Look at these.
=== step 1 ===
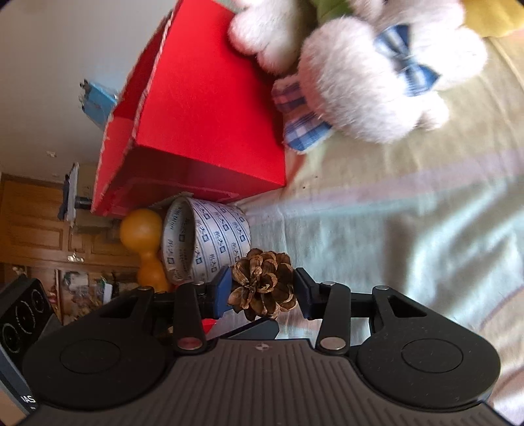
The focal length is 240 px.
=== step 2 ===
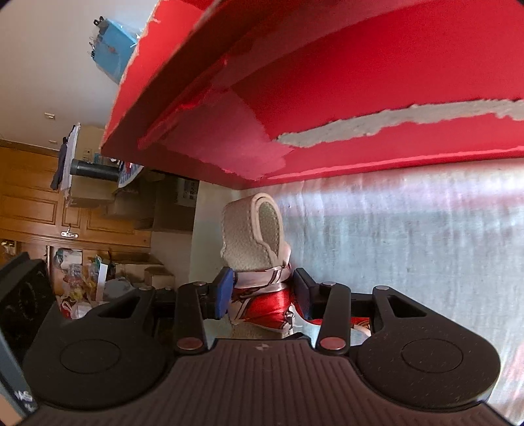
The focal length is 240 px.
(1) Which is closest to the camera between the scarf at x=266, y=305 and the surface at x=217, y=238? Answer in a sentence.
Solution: In this photo, of the scarf at x=266, y=305 and the surface at x=217, y=238, the one closer to the camera is the scarf at x=266, y=305.
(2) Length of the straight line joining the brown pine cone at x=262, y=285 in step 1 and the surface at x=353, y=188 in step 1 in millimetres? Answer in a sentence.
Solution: The 3D distance between the brown pine cone at x=262, y=285 in step 1 and the surface at x=353, y=188 in step 1 comes to 104 millimeters.
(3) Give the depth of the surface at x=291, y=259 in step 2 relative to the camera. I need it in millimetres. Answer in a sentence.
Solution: The camera sees the surface at x=291, y=259 in step 2 at a depth of 182 millimeters.
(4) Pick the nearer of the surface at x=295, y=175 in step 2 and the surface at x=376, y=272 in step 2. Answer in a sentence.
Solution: The surface at x=295, y=175 in step 2 and the surface at x=376, y=272 in step 2 differ in depth, and the closer of them is the surface at x=376, y=272 in step 2.
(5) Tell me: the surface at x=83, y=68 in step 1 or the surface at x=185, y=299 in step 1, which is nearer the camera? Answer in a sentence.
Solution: Weighing the surface at x=83, y=68 in step 1 against the surface at x=185, y=299 in step 1 for camera distance, the nearer is the surface at x=185, y=299 in step 1.
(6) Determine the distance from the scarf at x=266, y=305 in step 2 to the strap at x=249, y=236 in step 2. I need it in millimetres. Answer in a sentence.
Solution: The direct distance between the scarf at x=266, y=305 in step 2 and the strap at x=249, y=236 in step 2 works out to 40 millimeters.
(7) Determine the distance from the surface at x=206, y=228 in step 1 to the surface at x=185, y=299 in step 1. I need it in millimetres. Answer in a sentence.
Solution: The direct distance between the surface at x=206, y=228 in step 1 and the surface at x=185, y=299 in step 1 works out to 127 millimeters.
